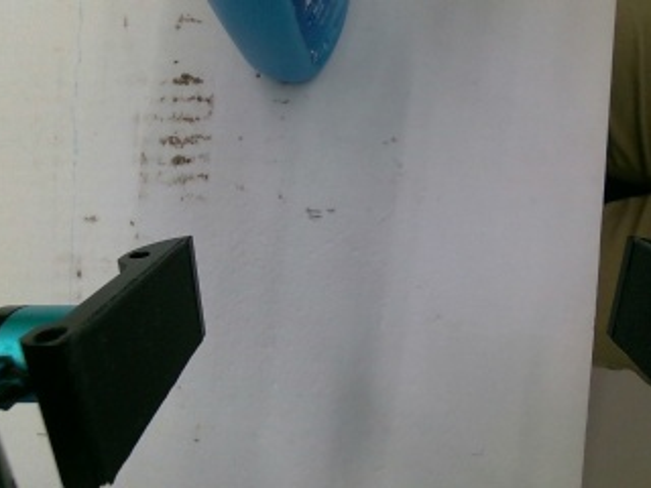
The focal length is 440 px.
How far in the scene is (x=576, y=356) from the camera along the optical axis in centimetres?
23.9

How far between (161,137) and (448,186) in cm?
16.4

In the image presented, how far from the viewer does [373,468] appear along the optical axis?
25.0cm

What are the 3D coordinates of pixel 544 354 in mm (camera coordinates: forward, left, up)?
(240, -125, -63)

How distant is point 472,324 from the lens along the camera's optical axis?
0.799 feet

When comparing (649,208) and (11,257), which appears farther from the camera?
(649,208)

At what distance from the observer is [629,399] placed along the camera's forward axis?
69.8 centimetres

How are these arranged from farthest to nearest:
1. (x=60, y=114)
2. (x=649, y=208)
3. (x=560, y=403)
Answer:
(x=649, y=208) > (x=60, y=114) > (x=560, y=403)

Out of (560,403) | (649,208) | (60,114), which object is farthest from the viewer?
(649,208)

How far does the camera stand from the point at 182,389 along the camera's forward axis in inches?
10.16

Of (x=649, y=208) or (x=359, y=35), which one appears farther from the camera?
(x=649, y=208)

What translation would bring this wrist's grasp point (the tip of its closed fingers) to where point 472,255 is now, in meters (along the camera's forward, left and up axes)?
(0.131, -0.063, 0.001)

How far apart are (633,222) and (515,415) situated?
0.24m

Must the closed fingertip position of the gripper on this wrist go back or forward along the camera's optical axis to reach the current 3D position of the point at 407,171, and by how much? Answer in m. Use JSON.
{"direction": "forward", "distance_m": 0.134}

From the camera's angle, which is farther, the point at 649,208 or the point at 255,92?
the point at 649,208

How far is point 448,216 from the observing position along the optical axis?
244mm

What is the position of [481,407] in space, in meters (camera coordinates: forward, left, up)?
(0.244, -0.089, -0.093)

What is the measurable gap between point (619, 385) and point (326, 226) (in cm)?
70.9

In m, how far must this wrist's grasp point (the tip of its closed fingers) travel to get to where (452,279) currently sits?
0.14

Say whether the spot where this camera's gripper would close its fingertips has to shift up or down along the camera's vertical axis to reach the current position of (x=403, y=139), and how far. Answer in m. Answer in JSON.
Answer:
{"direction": "up", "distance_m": 0.066}

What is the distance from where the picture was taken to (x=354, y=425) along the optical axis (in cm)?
25.0

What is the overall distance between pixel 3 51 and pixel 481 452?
13.91 inches

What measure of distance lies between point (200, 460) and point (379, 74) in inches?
9.53

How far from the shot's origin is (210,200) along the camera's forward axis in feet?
0.84

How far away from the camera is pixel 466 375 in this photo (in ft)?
0.80

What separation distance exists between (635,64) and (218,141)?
35.4cm

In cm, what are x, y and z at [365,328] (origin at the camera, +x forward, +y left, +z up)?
(24.9, -2.3, -4.8)
